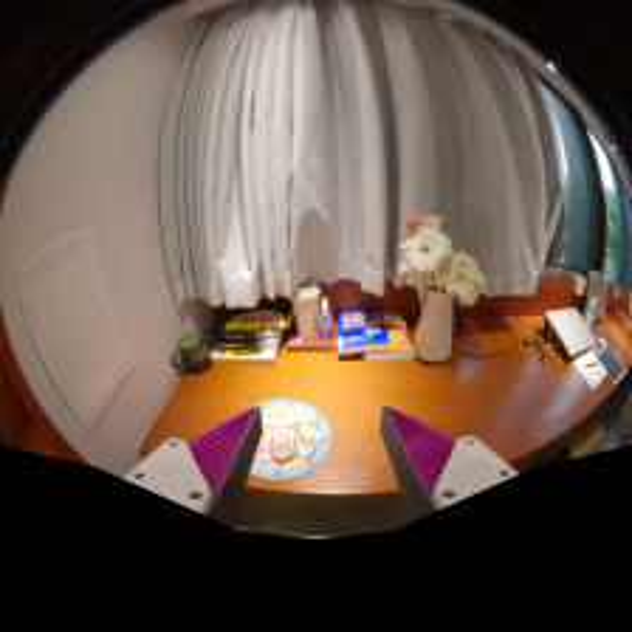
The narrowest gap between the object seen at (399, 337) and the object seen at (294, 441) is 21.8 centimetres.
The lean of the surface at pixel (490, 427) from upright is 90 deg.
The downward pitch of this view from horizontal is 29 deg.
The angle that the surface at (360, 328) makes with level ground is 6 deg.
